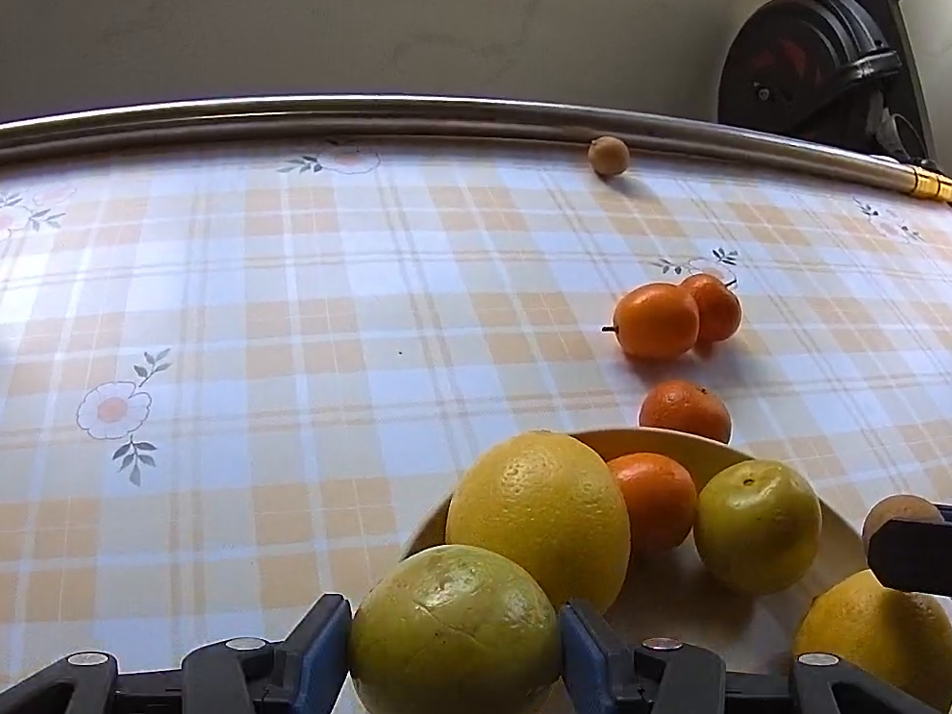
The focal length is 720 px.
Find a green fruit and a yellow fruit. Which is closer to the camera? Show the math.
Green fruit: at (456, 640), depth ~ 12.9 cm
Yellow fruit: at (541, 502), depth ~ 19.5 cm
Comparison: 12.9 < 19.5
Closer: green fruit
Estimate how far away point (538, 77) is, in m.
1.413
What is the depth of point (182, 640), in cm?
21.0
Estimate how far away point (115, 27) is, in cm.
110.9
